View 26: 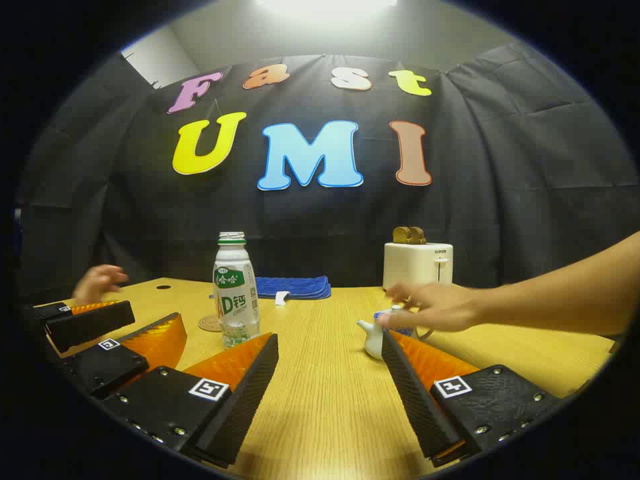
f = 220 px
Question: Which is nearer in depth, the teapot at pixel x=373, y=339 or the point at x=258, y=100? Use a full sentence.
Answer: The teapot at pixel x=373, y=339 and the point at x=258, y=100 differ in depth, and the closer of them is the teapot at pixel x=373, y=339.

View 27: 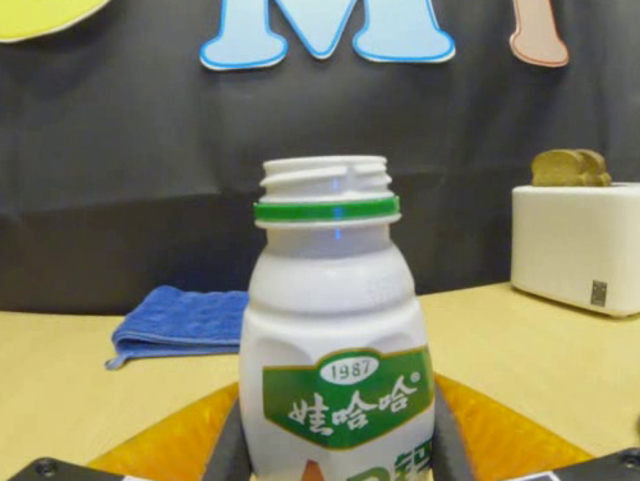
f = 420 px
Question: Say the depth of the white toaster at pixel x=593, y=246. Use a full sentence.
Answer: The photo places the white toaster at pixel x=593, y=246 at a depth of 40.0 cm.

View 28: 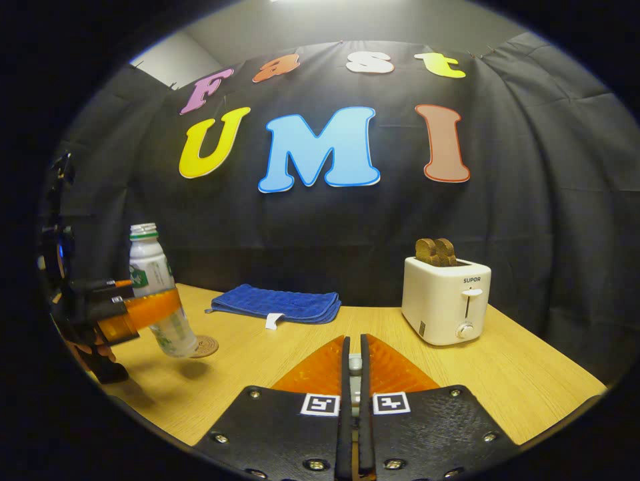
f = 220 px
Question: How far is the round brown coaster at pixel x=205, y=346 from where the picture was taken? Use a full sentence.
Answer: The estimated depth of the round brown coaster at pixel x=205, y=346 from the camera is 31.8 cm.

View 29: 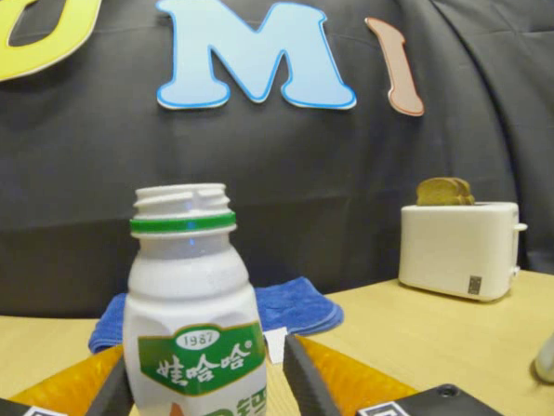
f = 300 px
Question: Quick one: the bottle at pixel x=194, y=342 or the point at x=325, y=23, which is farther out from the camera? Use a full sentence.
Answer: Of the point at x=325, y=23 and the bottle at pixel x=194, y=342, the more distant from the viewpoint is the point at x=325, y=23.

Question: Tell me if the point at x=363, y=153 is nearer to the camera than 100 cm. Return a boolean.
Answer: True

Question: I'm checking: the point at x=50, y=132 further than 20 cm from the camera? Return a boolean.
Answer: True

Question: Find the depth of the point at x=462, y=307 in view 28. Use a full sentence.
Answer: Seen from the camera, the point at x=462, y=307 in view 28 lies at a depth of 27.4 cm.

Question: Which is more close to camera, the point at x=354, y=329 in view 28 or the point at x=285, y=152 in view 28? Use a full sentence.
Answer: Between the point at x=285, y=152 in view 28 and the point at x=354, y=329 in view 28, the nearer to the camera turns out to be the point at x=354, y=329 in view 28.

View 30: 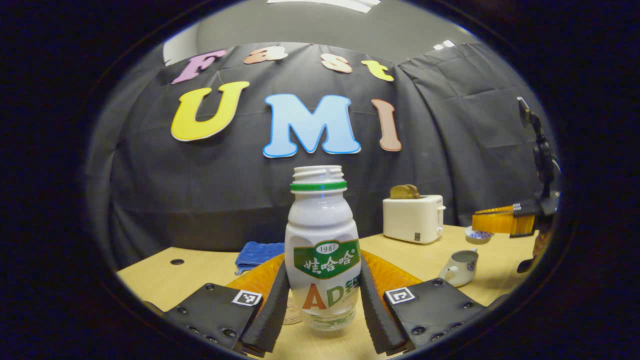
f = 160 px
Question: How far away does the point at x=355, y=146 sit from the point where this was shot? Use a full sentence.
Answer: The point at x=355, y=146 has a depth from the camera of 61.5 cm.

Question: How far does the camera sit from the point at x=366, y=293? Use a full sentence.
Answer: The estimated depth of the point at x=366, y=293 from the camera is 7.4 cm.

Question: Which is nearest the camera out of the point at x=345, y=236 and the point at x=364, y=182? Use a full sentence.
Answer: From the camera's viewpoint, the closer of the point at x=345, y=236 and the point at x=364, y=182 is the point at x=345, y=236.

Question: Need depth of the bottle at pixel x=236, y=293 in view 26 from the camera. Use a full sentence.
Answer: Measured from the camera, the bottle at pixel x=236, y=293 in view 26 is 24.5 cm away.

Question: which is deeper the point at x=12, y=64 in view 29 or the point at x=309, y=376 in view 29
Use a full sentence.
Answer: Measured from the camera, the farther of the point at x=12, y=64 in view 29 and the point at x=309, y=376 in view 29 is the point at x=12, y=64 in view 29.

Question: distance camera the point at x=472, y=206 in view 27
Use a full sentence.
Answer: The point at x=472, y=206 in view 27 lies at roughly 58.4 cm from the camera.

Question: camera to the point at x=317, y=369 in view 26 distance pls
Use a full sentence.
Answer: The point at x=317, y=369 in view 26 sits 22.5 cm from the camera.

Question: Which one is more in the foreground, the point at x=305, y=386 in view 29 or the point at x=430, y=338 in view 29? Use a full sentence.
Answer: Of the point at x=305, y=386 in view 29 and the point at x=430, y=338 in view 29, the lower depth value goes to the point at x=305, y=386 in view 29.

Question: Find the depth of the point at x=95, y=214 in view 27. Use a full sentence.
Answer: Measured from the camera, the point at x=95, y=214 in view 27 is 51.5 cm away.

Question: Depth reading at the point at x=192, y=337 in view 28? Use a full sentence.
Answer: The camera depth at the point at x=192, y=337 in view 28 is 21.3 cm.

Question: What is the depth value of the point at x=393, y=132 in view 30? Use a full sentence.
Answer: The point at x=393, y=132 in view 30 is at a depth of 70.6 cm.

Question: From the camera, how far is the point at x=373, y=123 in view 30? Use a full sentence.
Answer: In camera coordinates, the point at x=373, y=123 in view 30 has a depth of 67.1 cm.

